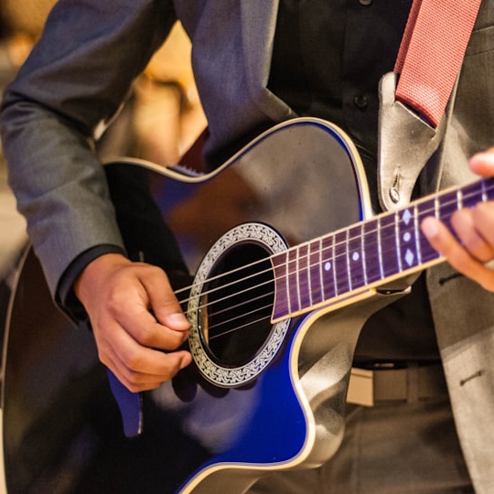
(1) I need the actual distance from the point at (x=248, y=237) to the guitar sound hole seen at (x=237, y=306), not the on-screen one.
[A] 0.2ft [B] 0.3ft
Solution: A
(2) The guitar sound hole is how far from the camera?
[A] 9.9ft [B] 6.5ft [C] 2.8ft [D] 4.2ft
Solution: D
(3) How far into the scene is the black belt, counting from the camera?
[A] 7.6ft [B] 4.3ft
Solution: B
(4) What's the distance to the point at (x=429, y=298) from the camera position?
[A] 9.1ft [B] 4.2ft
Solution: B
